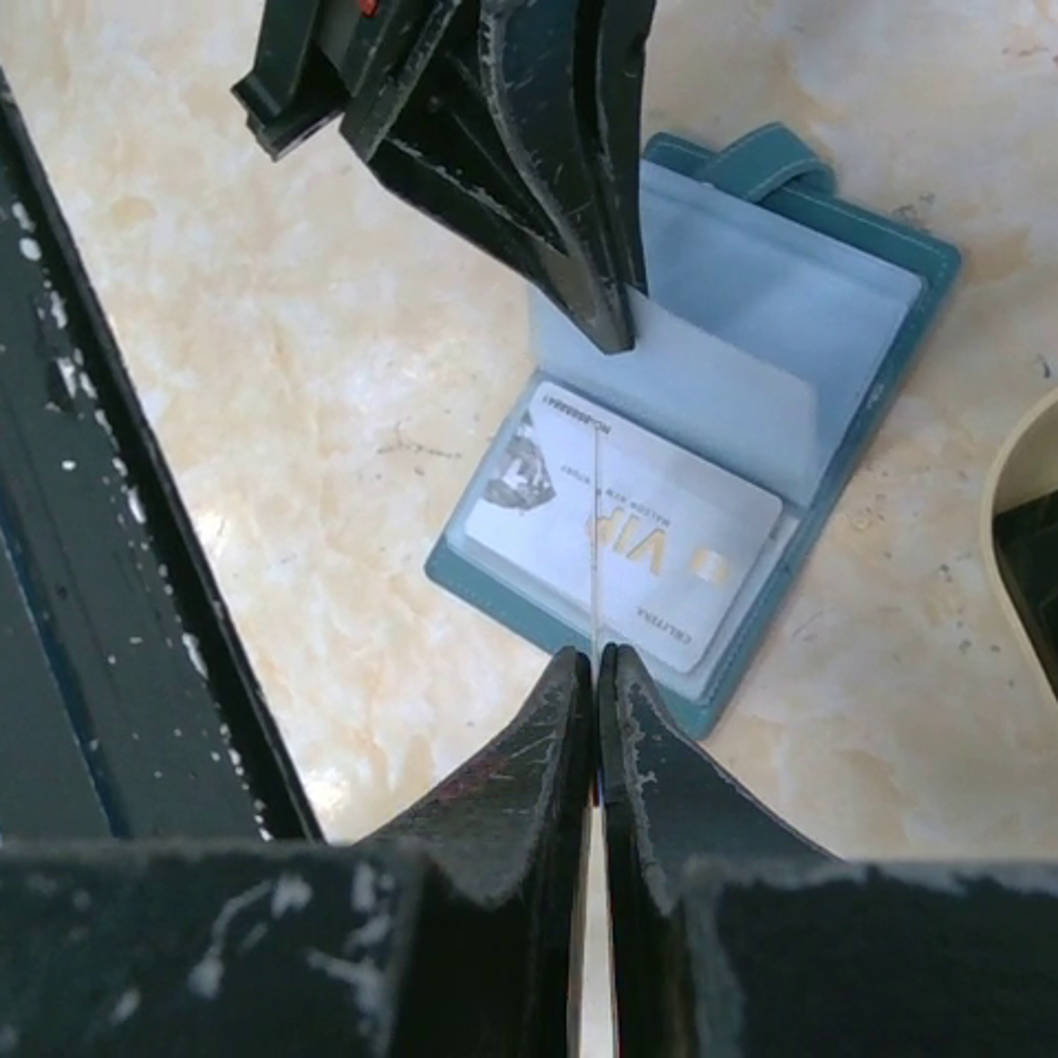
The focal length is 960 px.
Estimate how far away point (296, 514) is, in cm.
33.8
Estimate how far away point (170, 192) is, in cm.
36.7
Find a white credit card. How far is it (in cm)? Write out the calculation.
Pixel: (684, 519)
Edges: (502, 463), (739, 590)
Size in the image = √((739 − 502)² + (590 − 463)²) = 269 px
True size ≈ 8.3 cm
Distance from the camera = focal length × true size / size in the image = 960 × 8.3 / 269 = 29.6 cm
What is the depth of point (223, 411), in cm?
35.2
